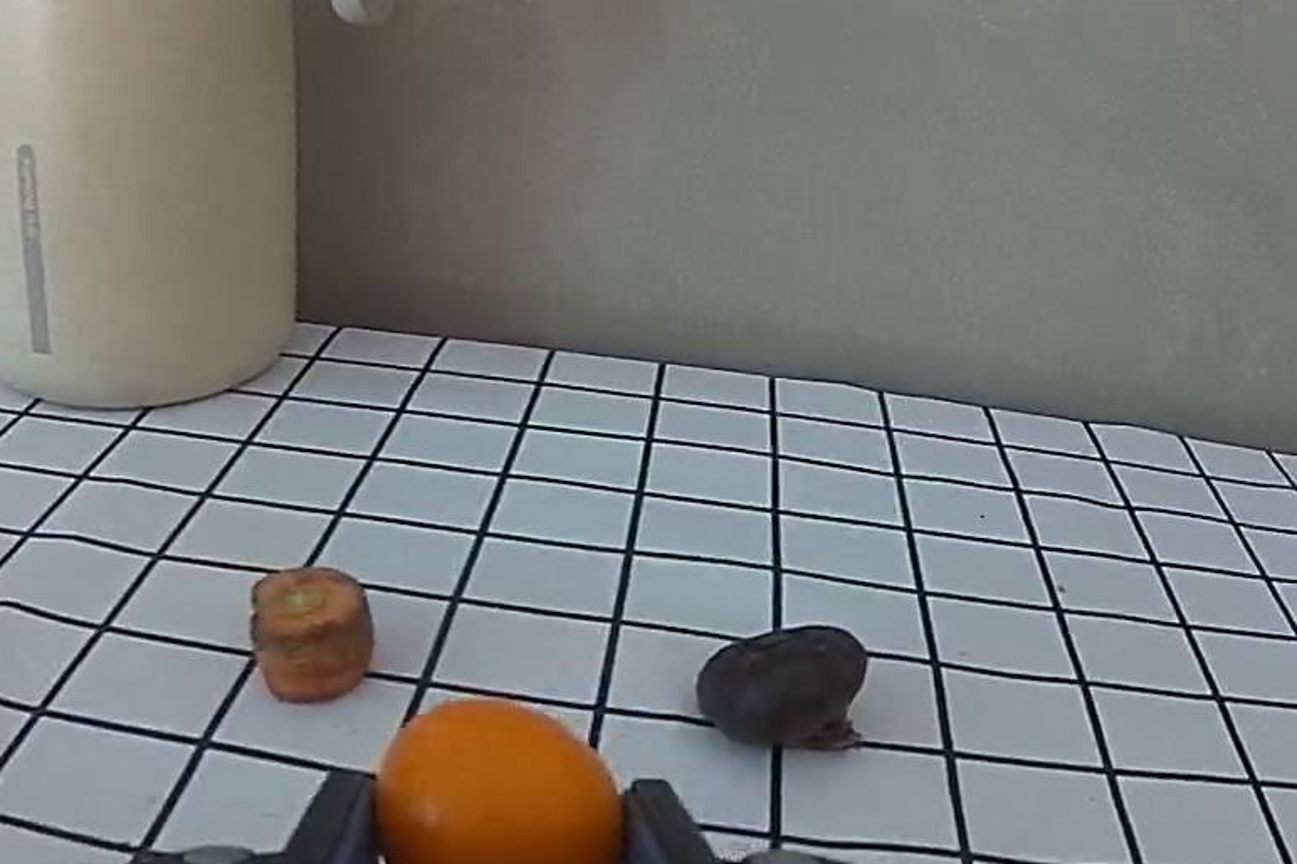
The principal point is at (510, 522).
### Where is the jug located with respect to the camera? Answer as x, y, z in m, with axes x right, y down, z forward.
(-0.128, -0.174, 0.391)

